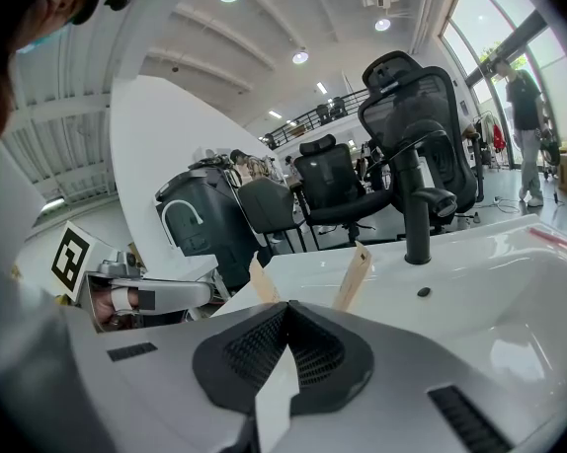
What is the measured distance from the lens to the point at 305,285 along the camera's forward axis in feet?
0.861

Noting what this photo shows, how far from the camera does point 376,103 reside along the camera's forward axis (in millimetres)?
535

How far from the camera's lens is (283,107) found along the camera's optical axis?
504.2 centimetres

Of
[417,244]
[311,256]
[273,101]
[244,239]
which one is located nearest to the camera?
[417,244]

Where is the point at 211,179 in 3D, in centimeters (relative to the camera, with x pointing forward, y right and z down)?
(99.7, -51.5, -34.0)

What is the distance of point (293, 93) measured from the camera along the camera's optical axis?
459.0 cm

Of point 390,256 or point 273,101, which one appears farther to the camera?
point 273,101

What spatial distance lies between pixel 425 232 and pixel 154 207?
150.6 centimetres

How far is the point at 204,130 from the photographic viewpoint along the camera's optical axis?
2.310 metres

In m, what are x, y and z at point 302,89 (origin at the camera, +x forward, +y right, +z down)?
(4.437, 0.672, -5.174)

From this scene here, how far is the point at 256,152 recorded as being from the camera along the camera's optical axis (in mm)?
3570

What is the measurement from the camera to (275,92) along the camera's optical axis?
4.581 m

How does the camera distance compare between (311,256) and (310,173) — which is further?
(310,173)

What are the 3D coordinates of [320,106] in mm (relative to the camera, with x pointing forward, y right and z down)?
(4431, 1289, -4341)

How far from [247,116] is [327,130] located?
336.8 cm

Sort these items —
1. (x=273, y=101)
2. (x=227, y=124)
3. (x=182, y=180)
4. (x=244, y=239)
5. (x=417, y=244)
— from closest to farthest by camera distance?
(x=417, y=244) → (x=182, y=180) → (x=244, y=239) → (x=227, y=124) → (x=273, y=101)

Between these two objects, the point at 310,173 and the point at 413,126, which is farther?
the point at 310,173

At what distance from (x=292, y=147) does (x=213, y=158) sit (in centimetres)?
463.3

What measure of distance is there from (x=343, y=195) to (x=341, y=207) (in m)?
0.436

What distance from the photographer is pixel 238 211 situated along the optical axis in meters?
1.165

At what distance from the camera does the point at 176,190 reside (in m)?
0.949

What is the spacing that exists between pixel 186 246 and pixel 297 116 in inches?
250.60

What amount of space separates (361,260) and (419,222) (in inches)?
4.87
